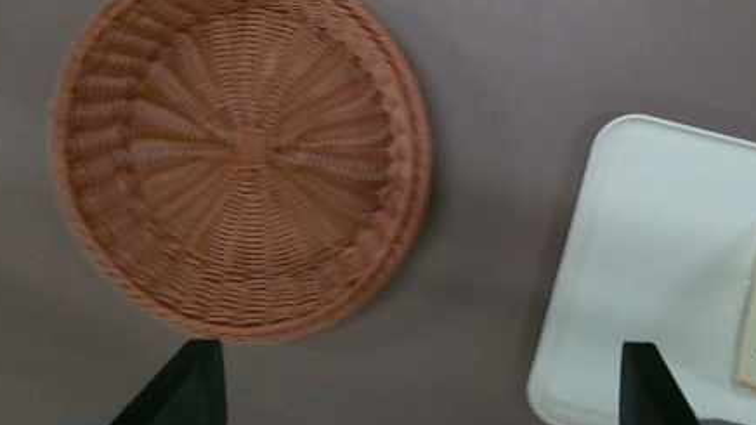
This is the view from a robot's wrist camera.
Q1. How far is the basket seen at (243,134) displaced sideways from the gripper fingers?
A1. Left: 6.9 inches

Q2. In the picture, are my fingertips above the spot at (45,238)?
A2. No

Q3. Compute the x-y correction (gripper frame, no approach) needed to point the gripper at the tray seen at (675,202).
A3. Right: 6.7 inches; down: 2.5 inches

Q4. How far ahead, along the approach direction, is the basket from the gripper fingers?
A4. 15.0 inches

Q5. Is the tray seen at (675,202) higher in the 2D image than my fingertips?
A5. Yes

